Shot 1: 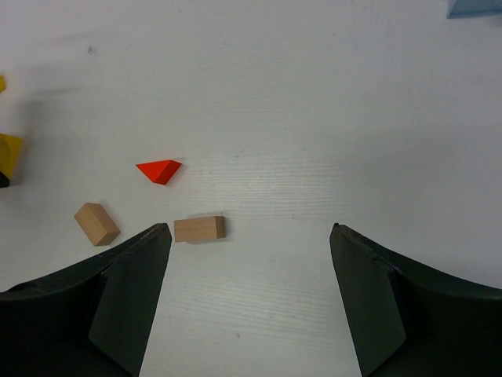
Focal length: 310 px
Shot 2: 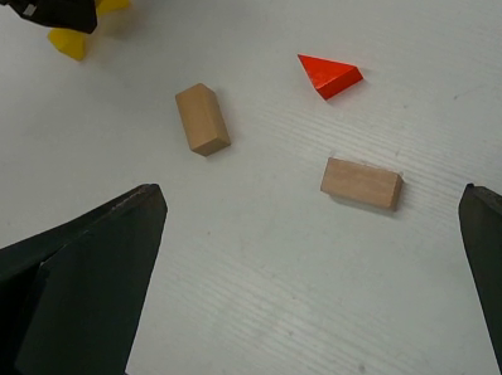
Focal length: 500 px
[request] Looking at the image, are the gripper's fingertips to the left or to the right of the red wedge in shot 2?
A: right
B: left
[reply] B: left
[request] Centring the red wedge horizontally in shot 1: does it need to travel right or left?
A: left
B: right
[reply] B: right
